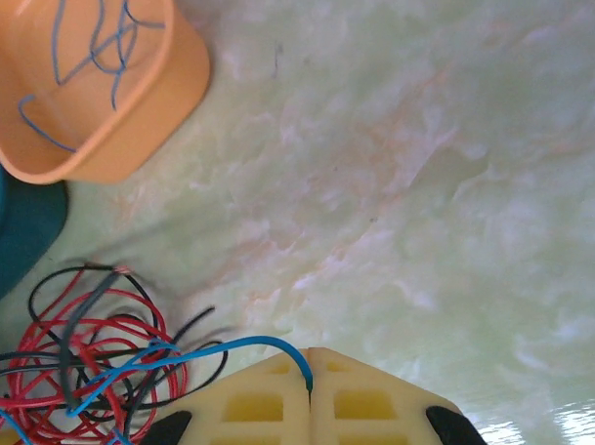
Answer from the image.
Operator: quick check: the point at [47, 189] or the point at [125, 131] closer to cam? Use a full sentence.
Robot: Looking at the point at [47, 189] and the point at [125, 131], the camera sits closer to the point at [125, 131].
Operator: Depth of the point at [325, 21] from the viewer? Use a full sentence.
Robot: From where the picture was taken, the point at [325, 21] is about 10.3 in away.
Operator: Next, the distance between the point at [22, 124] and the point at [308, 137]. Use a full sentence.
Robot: As the crow flies, the point at [22, 124] to the point at [308, 137] is 8.9 in.
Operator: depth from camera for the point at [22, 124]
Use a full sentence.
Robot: The point at [22, 124] sits 11.7 in from the camera.
